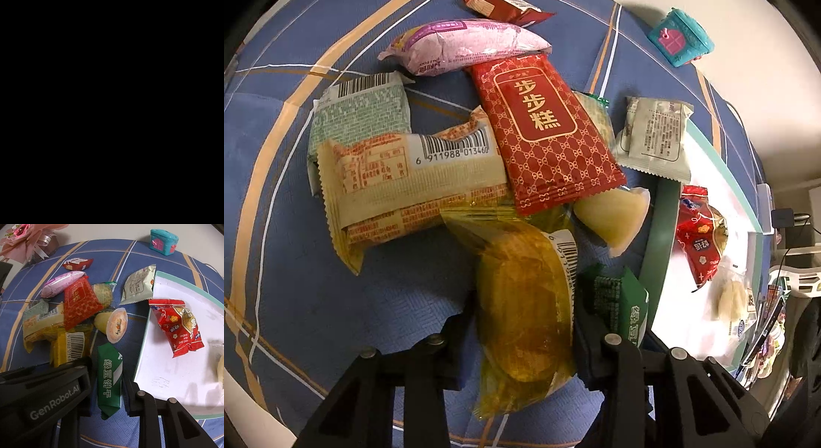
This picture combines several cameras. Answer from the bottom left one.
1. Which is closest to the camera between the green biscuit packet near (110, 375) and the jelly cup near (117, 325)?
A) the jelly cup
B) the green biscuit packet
B) the green biscuit packet
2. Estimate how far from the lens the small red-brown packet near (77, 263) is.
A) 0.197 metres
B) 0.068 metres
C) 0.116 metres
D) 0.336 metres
A) 0.197 metres
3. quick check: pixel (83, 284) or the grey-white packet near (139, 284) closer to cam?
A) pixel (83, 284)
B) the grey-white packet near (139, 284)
B) the grey-white packet near (139, 284)
